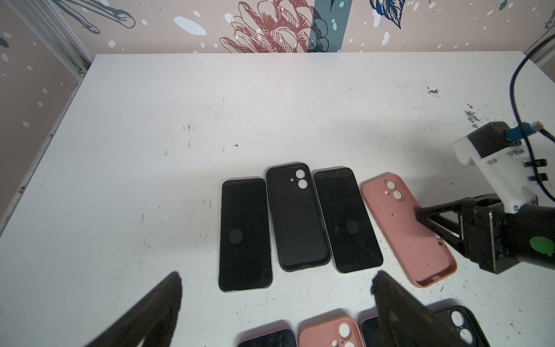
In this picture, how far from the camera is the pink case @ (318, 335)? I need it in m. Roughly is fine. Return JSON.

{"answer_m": 0.23}

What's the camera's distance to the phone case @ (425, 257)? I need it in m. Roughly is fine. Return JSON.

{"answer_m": 0.28}

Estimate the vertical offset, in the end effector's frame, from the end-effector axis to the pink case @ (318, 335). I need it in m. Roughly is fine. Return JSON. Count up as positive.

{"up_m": -0.18}

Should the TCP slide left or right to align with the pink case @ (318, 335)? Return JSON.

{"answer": "right"}

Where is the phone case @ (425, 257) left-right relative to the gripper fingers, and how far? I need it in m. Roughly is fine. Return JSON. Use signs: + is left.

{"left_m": -0.22}

